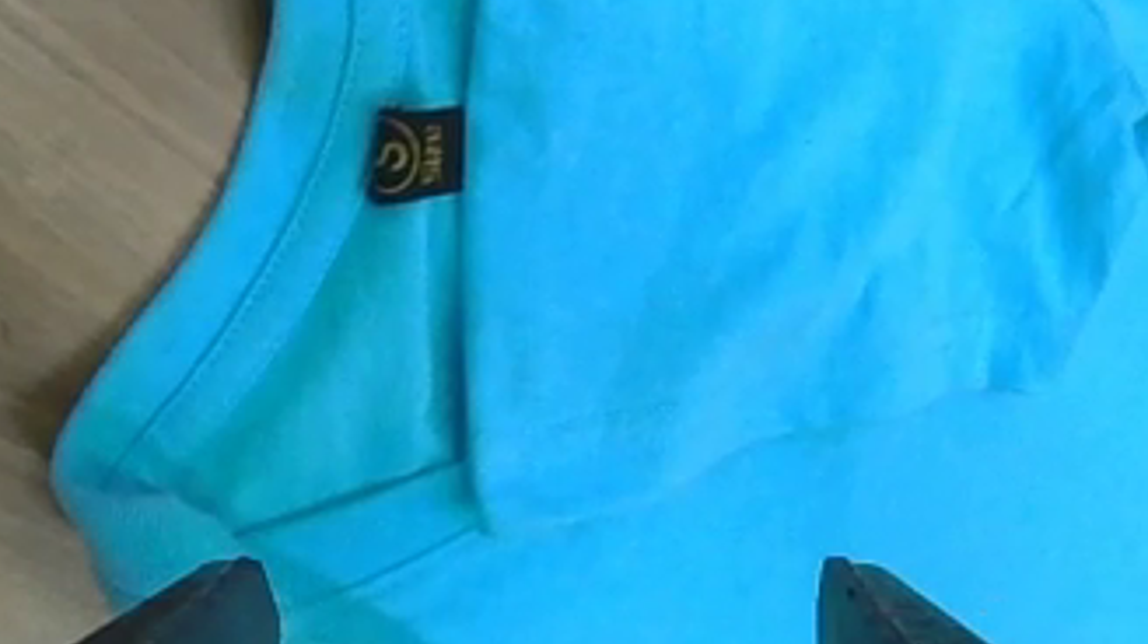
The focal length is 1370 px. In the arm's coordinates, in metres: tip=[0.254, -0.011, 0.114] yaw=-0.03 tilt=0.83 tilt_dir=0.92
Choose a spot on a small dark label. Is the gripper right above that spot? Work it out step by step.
Small dark label: pixel (421, 141)
Where the gripper would land: (243, 414)
Gap right in the image ≈ 0.030 m
Gap up in the image ≈ 0.045 m
Image right, in the arm's axes = (cos(yaw), sin(yaw)) = (cos(-0.03), sin(-0.03)) = (1.000, -0.030)
Image up, in the arm's axes = (-sin(yaw), cos(yaw)) = (0.030, 1.000)
Move = gap right × image right + gap up × image up = 0.030 × (1.000, -0.030) + 0.045 × (0.030, 1.000) = (0.031, 0.044) m
Target = tip + move = (0.254, -0.011) + (0.031, 0.044) = (0.285, 0.033) m
Distance to move = √(0.031² + 0.044²) = 0.054 m
Lined up (within 0.02 m)? 0.054 ≥ 0.02, so no
